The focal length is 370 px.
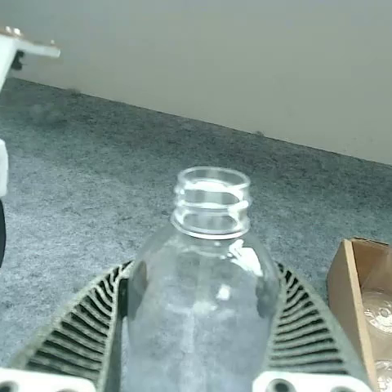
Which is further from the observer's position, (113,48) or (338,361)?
(113,48)

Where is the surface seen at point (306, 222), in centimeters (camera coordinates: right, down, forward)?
(10.2, 2.4, 34.0)

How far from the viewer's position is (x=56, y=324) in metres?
0.093

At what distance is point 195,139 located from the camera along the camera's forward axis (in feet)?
1.419

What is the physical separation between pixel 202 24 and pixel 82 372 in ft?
1.312

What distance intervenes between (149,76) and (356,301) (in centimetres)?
35.1

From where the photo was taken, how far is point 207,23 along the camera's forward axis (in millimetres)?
406

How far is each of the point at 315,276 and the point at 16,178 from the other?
27.1 cm

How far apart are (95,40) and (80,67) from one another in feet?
0.143

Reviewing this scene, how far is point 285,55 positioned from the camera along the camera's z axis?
407mm

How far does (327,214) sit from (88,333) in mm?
303

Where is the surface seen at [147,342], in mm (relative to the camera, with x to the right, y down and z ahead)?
(-14, 44, 110)

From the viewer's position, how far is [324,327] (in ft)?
0.311

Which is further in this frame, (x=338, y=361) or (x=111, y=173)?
(x=111, y=173)

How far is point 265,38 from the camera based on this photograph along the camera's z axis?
1.318 ft

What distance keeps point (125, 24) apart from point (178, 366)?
413mm

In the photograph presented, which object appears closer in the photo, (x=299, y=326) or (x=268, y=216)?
(x=299, y=326)

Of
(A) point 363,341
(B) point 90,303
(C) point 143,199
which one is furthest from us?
(C) point 143,199

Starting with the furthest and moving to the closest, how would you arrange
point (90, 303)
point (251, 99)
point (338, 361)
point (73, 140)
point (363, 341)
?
point (251, 99)
point (73, 140)
point (363, 341)
point (90, 303)
point (338, 361)

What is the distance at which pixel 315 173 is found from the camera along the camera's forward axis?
409mm

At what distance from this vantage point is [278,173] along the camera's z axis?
39.8 centimetres

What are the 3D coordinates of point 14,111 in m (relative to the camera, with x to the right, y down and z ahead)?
(-0.210, -0.098, 0.425)

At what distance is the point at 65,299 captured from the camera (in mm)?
241
